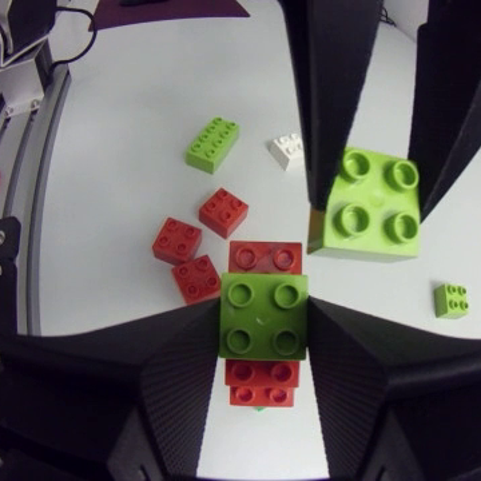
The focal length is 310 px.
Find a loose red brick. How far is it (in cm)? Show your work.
Pixel: (197, 279)
Edge pixels: (179, 288), (216, 273)
Size in pixels = √((216 - 179)² + (288 - 273)²) = 40 px
Real size ≈ 3.1 cm
Distance from the camera = focal length × real size / size in pixels = 310 × 3.1 / 40 = 24.0 cm
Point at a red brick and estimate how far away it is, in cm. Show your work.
Pixel: (267, 254)
Edge pixels: (228, 256), (300, 258)
Size in pixels = √((300 - 228)² + (258 - 256)²) = 72 px
Real size ≈ 3.1 cm
Distance from the camera = focal length × real size / size in pixels = 310 × 3.1 / 72 = 13.3 cm
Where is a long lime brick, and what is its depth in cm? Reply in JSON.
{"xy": [214, 143], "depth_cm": 29.2}
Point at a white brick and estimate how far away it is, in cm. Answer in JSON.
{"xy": [286, 150], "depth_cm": 31.0}
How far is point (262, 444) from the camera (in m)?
0.18
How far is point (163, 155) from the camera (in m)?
0.30
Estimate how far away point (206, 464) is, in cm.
16.6
